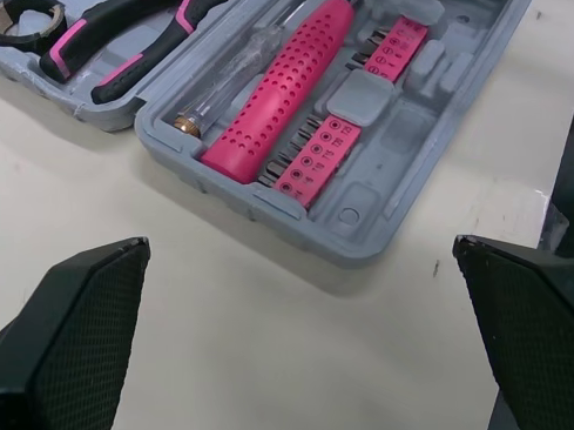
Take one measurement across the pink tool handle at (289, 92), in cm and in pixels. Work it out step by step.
Real span ≈ 2.1 cm
Endpoints: (266, 75), (302, 102)
Span in pixels = √((302 − 266)² + (102 − 75)²) = 45 px
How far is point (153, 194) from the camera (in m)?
0.200
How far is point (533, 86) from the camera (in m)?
0.221
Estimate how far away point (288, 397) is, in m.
0.157
